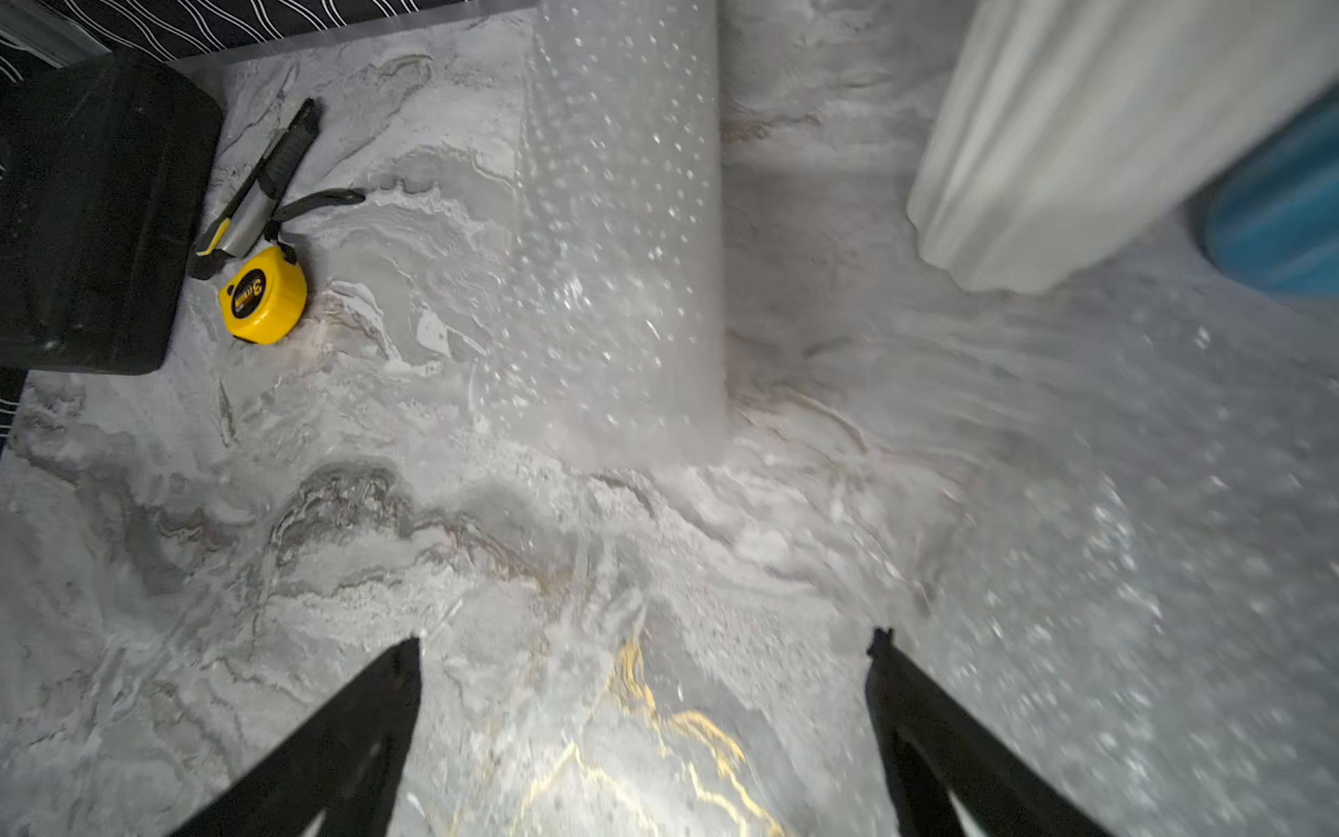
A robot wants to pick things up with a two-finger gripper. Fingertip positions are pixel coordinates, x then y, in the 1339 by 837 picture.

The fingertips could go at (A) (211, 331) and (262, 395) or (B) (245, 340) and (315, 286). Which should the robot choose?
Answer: B

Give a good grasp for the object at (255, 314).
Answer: [[243, 349], [317, 253]]

